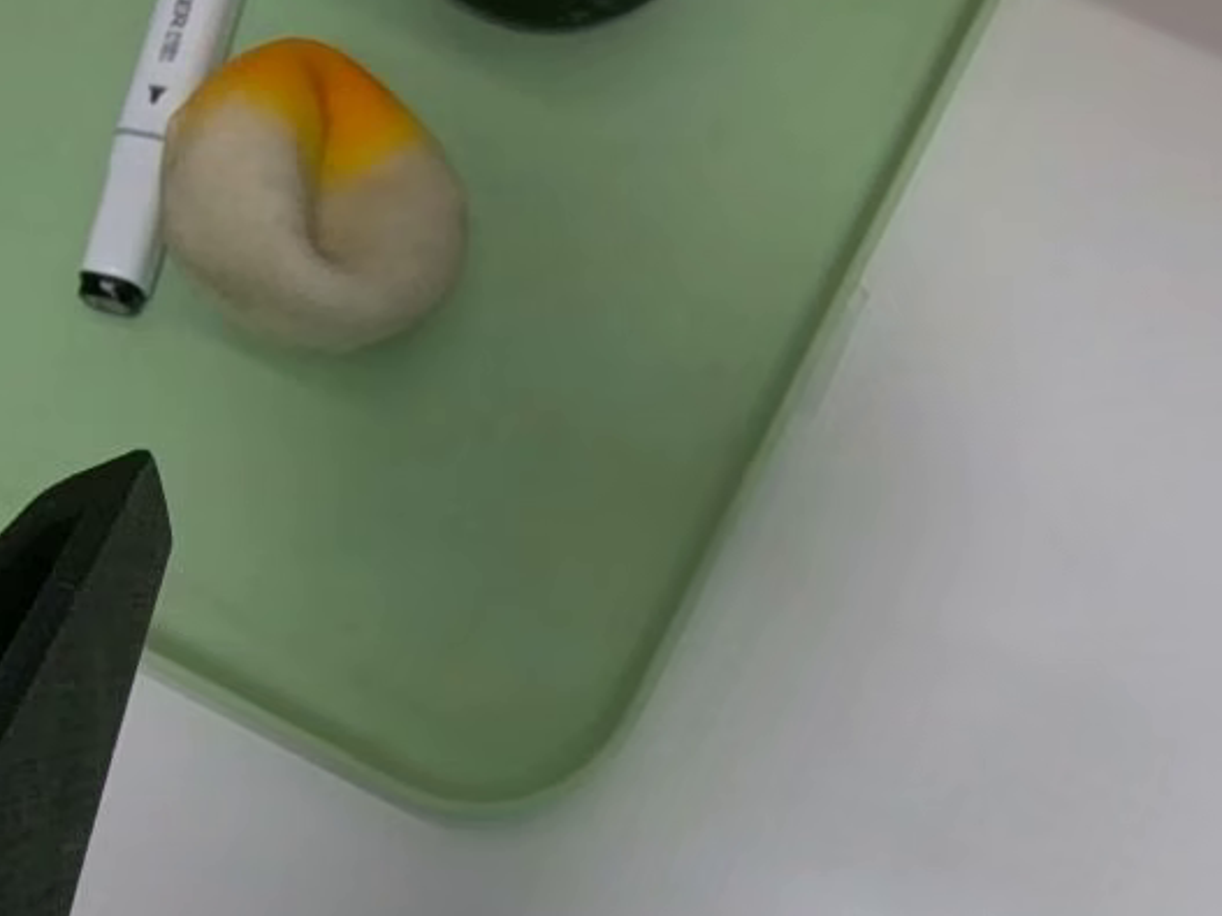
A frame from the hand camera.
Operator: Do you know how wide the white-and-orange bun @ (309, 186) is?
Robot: About 2.4 in.
